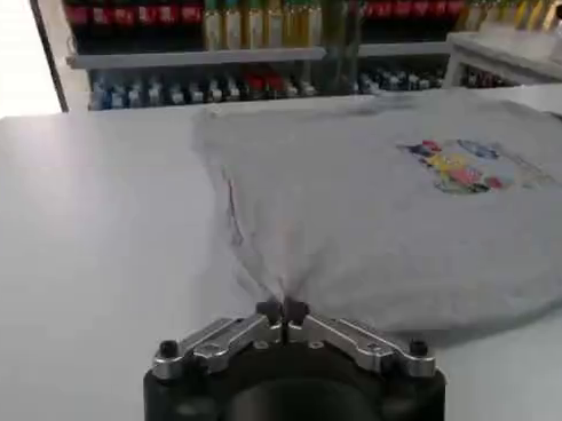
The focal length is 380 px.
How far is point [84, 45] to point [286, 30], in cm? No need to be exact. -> 69 centimetres.
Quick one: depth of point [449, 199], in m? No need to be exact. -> 0.41 metres.
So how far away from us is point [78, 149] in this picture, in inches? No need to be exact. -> 20 inches.
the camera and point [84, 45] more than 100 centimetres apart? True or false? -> True.
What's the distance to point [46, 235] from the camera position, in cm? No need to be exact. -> 35 centimetres.
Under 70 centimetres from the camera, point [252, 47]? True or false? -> False.
